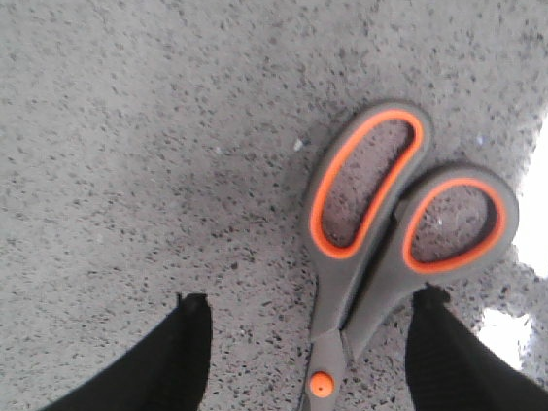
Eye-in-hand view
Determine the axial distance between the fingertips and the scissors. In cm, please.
7.9

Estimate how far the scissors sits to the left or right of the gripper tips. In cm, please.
right by 2.4

